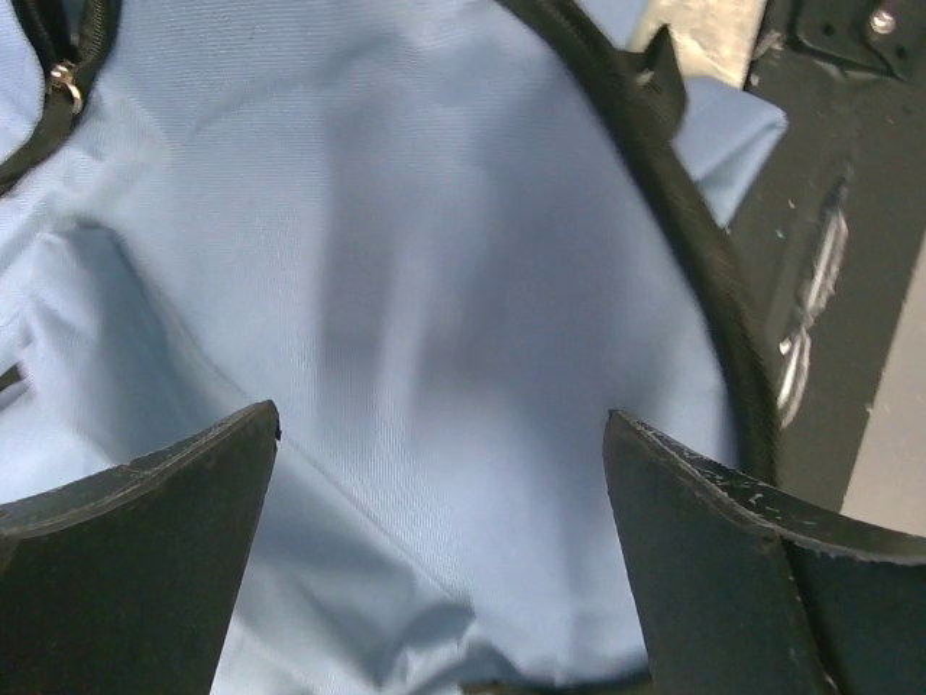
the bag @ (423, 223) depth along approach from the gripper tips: 9.4 centimetres
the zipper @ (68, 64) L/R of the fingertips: left
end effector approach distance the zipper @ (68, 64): 12.3 centimetres
